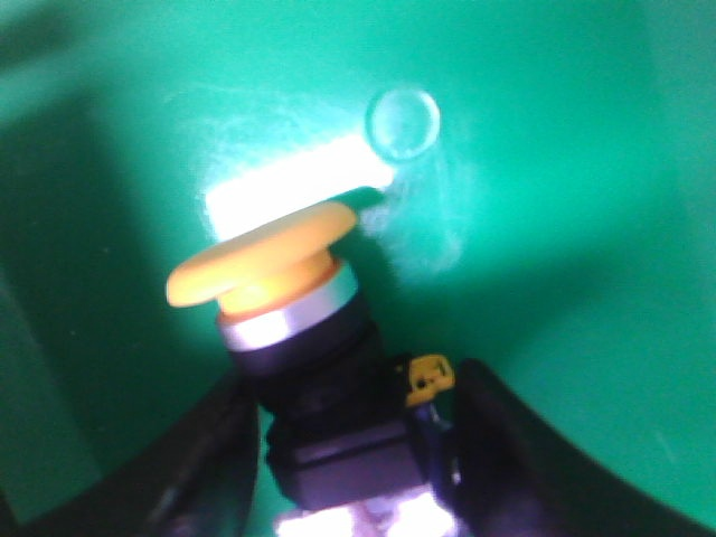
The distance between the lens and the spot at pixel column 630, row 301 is 4.8 in.
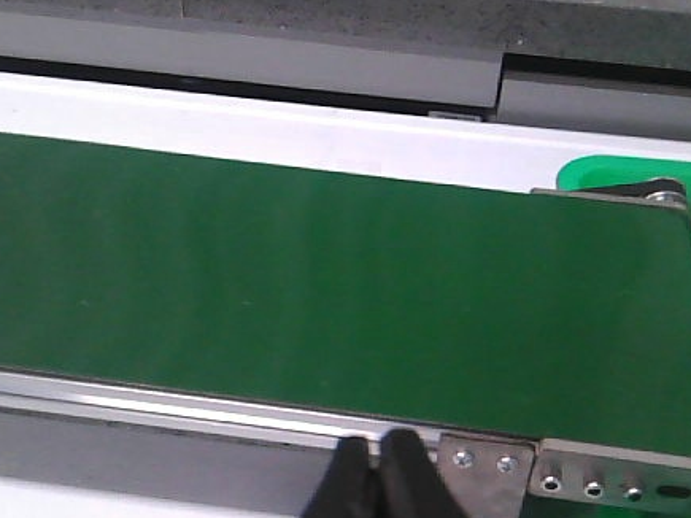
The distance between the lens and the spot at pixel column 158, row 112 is 22.0 in.
